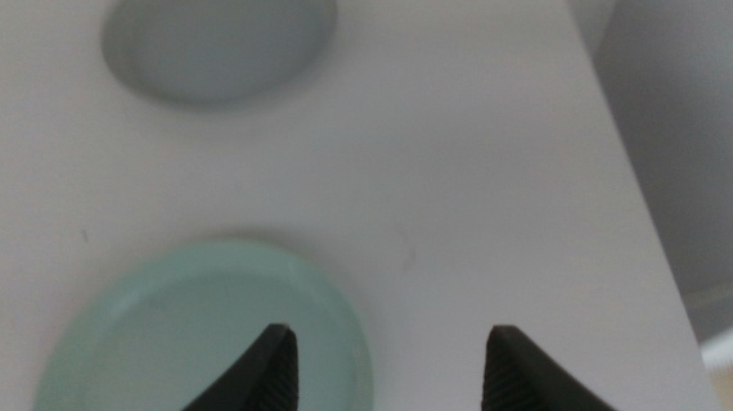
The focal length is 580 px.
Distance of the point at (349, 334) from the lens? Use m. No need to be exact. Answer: 0.34m.
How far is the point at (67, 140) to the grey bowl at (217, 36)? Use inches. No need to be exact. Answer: 5in.
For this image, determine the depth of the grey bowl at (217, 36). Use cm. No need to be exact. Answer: 45cm.
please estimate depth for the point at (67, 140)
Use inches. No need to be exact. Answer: 16in.
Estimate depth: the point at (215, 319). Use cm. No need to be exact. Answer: 35cm.
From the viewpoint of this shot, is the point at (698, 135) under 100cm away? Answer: Yes.
